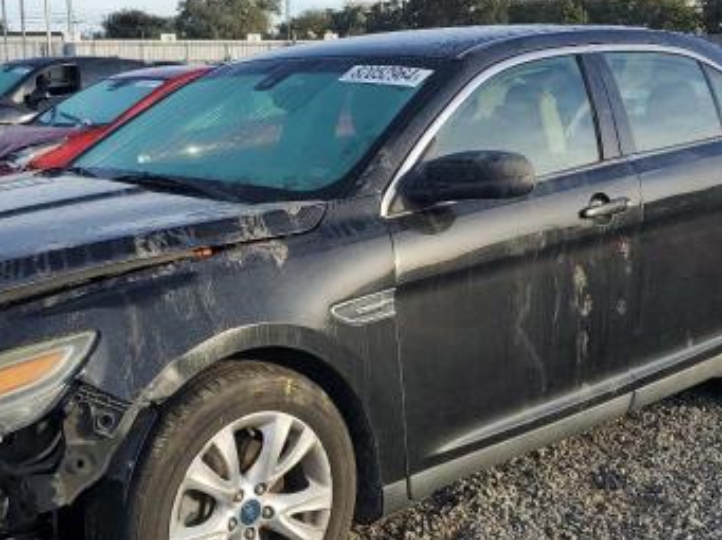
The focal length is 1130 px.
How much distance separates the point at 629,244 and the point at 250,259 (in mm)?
1614

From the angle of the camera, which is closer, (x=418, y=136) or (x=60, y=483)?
(x=60, y=483)

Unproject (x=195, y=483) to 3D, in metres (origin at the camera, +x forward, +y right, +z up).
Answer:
(2.99, -0.44, -0.57)

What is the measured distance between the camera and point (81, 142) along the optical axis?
9.30 m

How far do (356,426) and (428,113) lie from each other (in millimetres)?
1048

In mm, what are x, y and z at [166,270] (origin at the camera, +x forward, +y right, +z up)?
(3019, -524, 0)

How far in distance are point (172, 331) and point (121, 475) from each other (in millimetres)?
393

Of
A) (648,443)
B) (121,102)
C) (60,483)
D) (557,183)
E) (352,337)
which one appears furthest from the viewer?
(121,102)

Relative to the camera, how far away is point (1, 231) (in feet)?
10.5

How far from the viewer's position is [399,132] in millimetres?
3630

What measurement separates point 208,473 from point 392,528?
109cm

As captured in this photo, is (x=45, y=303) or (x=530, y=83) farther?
(x=530, y=83)

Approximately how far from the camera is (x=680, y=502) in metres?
4.13

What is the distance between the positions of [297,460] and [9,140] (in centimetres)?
729

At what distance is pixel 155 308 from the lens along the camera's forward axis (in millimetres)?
2918

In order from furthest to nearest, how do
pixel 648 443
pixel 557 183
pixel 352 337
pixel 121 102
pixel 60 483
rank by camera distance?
pixel 121 102, pixel 648 443, pixel 557 183, pixel 352 337, pixel 60 483

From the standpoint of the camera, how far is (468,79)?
3.84 metres

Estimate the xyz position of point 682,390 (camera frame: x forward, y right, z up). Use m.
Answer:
(4.85, 1.35, -0.51)

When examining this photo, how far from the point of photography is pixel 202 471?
3.00 m

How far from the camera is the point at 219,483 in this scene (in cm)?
305

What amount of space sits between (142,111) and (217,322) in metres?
2.06

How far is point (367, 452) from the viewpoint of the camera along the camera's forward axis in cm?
338

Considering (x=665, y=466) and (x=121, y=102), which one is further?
(x=121, y=102)
